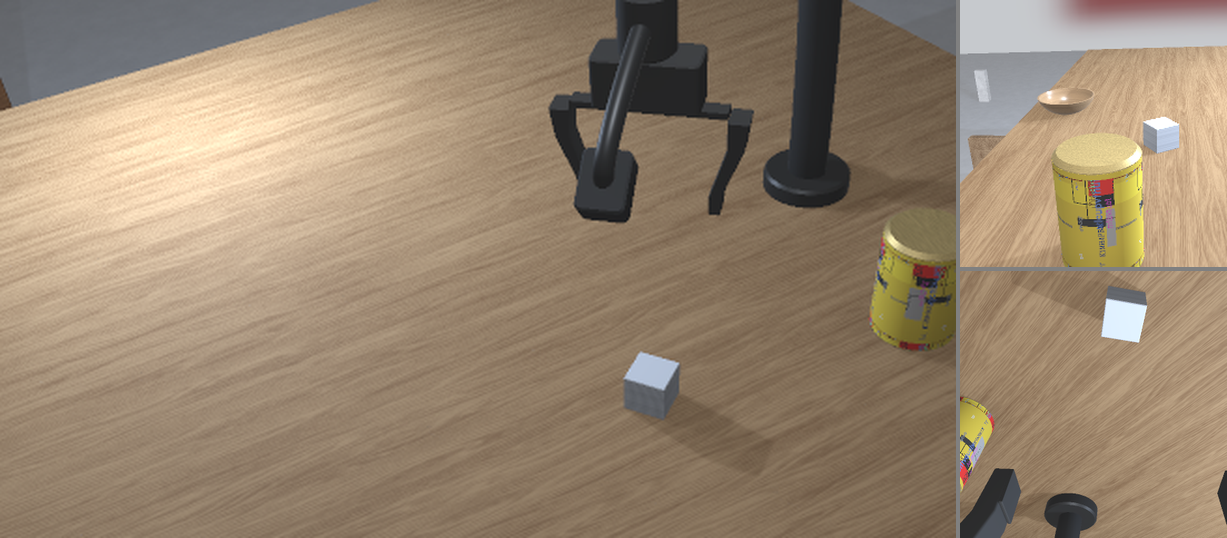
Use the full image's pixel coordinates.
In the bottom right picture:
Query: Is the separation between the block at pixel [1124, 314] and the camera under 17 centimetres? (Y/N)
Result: N
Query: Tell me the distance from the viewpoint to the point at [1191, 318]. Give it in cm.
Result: 29.9 centimetres
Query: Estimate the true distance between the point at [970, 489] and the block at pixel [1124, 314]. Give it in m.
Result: 0.408 metres
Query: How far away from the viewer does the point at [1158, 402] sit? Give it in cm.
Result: 37.0 centimetres
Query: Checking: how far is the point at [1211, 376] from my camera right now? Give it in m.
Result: 0.339 metres
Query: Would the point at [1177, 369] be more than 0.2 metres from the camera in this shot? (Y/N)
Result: Y
